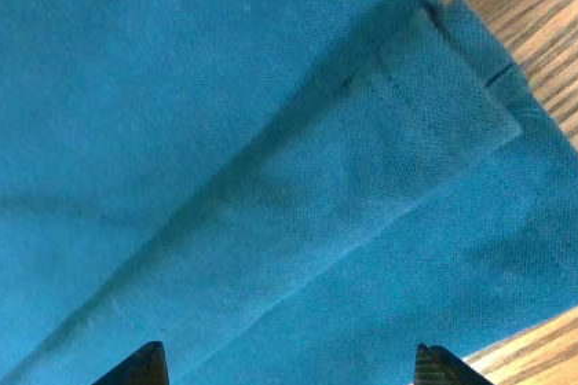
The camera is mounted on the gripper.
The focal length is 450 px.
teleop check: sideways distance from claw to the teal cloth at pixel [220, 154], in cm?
3.1 centimeters left
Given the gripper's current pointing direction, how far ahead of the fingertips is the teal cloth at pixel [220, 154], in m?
roughly 0.091 meters
